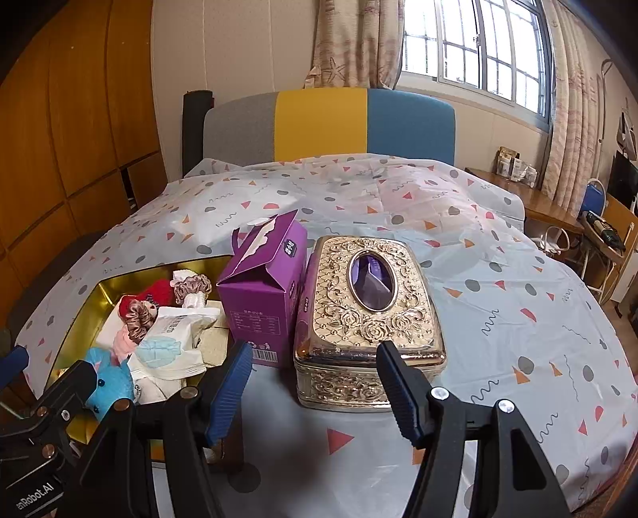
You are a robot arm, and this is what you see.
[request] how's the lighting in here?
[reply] bright daylight from the window
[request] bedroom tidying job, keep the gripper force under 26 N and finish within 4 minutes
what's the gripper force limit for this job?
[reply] under 26 N
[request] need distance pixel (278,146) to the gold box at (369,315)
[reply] 96.3 cm
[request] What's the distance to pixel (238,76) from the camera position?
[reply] 93.8 cm
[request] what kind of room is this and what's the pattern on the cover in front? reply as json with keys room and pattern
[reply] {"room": "bedroom", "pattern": "small triangles, dots and squiggles"}
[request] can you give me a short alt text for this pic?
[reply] robot grippers in front of several containers on a patterned cover in a bedroom.
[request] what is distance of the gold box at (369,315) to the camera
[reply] 18.8 cm
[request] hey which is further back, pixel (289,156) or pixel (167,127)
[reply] pixel (167,127)
